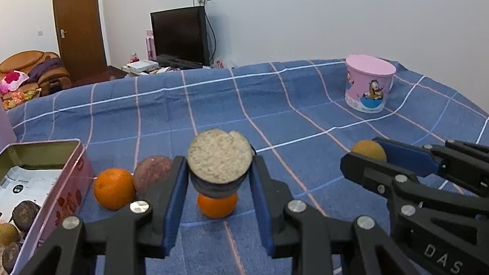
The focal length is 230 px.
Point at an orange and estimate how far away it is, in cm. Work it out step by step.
Position in the image: (217, 205)
Edges: (197, 206), (236, 205)
Span in the image = √((236 − 197)² + (206 − 205)²) = 39 px
Real span ≈ 3.4 cm
Distance = focal length × real span ÷ span in the image = 230 × 3.4 ÷ 39 = 20.1 cm
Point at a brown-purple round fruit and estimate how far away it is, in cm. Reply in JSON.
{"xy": [153, 175], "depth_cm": 20.1}
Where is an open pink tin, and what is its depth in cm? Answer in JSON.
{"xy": [71, 186], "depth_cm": 19.5}
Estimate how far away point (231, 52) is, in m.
1.631
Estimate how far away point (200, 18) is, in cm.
154.0
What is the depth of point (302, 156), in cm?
26.9
